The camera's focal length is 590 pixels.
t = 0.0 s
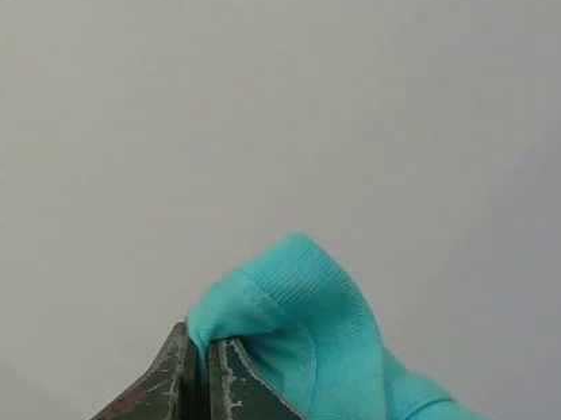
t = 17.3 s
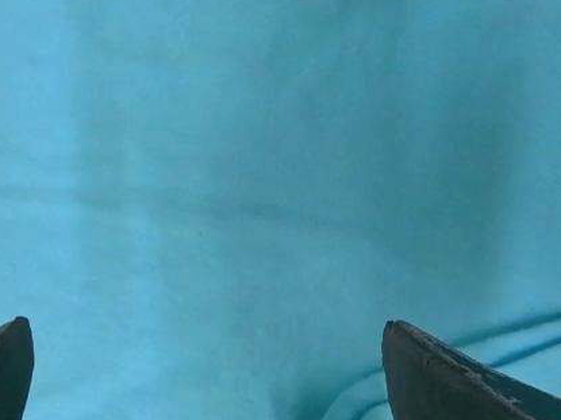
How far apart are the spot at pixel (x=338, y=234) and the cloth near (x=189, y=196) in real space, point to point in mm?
Approximately 58mm.

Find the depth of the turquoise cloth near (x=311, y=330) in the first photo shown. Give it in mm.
Approximately 140mm.

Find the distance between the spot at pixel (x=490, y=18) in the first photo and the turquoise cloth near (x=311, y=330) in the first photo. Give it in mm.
Approximately 337mm.

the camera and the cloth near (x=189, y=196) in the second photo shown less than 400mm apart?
Yes.

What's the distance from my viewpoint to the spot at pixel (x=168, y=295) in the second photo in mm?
Approximately 228mm.

